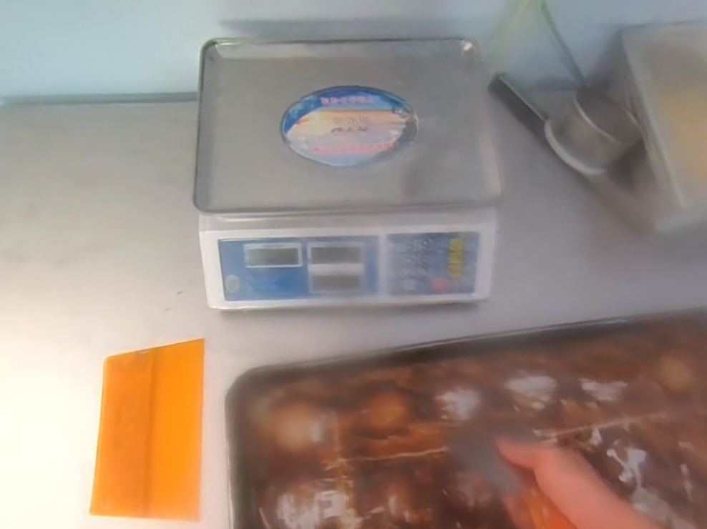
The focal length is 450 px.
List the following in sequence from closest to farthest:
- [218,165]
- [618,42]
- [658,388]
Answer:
[218,165], [658,388], [618,42]

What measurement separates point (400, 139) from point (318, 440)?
35.6 centimetres

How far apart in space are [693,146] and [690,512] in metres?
0.427

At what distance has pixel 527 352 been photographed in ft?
1.796

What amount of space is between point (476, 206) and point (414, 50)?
0.239 m

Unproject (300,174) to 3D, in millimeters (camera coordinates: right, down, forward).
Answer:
(-59, -101, 503)

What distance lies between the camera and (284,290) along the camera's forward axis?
52.4 centimetres

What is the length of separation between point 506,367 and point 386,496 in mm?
202

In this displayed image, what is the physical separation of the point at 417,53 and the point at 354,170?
201mm

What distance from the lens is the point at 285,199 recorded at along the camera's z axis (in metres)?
0.498

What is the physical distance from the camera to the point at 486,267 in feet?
1.711

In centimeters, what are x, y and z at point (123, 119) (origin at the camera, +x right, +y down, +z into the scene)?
(-29.3, -18.4, 57.2)

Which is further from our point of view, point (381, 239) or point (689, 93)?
point (689, 93)

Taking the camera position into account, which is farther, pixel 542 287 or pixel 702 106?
pixel 542 287

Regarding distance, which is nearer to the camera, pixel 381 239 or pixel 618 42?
pixel 381 239

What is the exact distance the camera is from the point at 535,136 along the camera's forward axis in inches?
25.09

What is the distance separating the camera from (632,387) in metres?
0.547

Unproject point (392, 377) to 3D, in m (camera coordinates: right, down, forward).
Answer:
(0.046, 0.134, 0.531)

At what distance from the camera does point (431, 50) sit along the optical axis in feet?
1.893

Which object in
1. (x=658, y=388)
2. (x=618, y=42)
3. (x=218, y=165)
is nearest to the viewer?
(x=218, y=165)

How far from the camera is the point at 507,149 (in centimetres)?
65.0

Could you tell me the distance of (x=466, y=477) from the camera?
508 mm

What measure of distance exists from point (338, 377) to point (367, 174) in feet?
0.773
